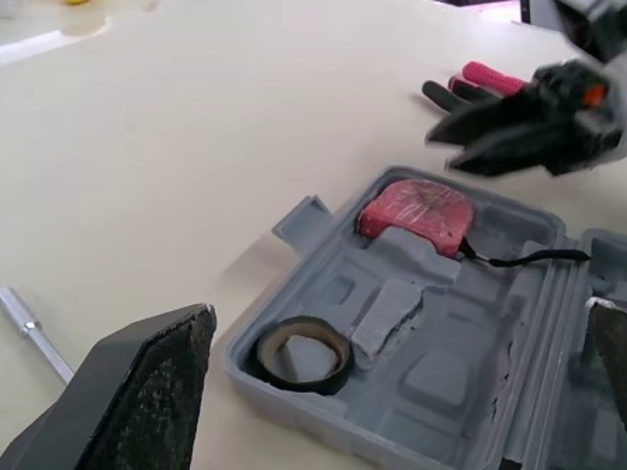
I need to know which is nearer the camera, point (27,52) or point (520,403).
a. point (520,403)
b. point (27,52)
a
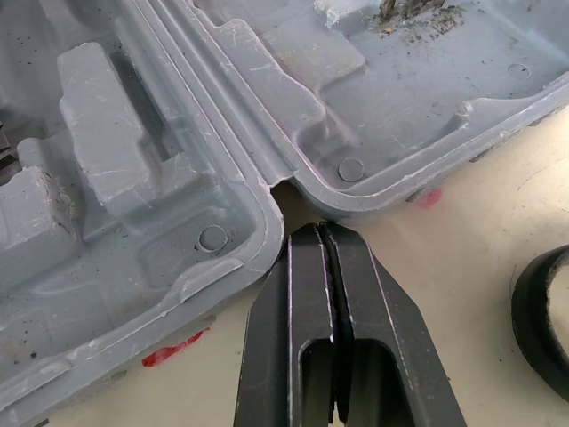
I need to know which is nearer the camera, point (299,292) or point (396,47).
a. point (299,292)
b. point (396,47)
a
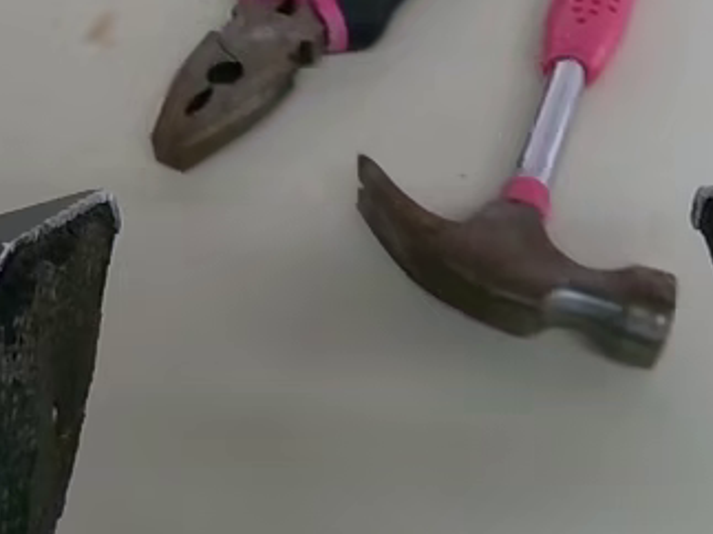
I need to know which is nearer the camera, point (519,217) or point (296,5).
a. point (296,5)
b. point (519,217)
b
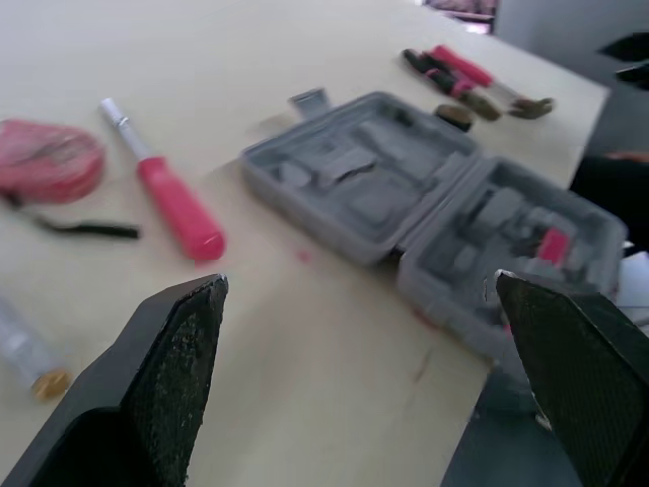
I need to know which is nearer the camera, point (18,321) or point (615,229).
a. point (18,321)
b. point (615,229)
a
